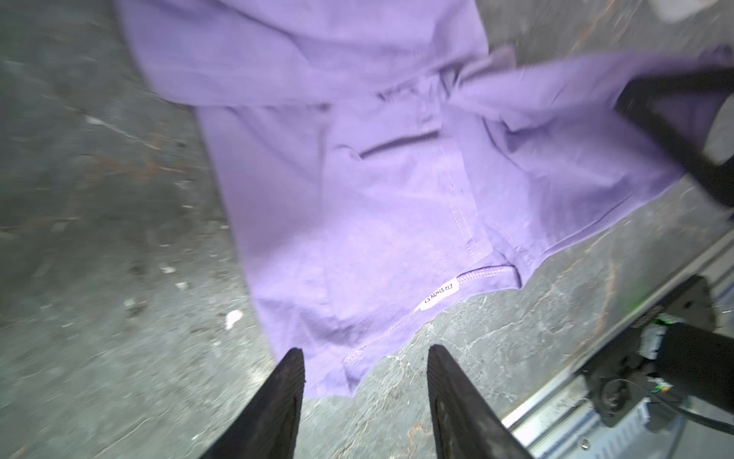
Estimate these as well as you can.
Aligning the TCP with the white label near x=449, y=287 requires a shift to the right.
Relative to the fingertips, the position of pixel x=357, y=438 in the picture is lower.
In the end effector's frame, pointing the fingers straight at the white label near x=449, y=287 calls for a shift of 7.2 centimeters right and 5.8 centimeters down.
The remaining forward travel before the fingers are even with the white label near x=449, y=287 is 10.9 centimeters.
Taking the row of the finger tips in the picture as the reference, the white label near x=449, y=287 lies above it.
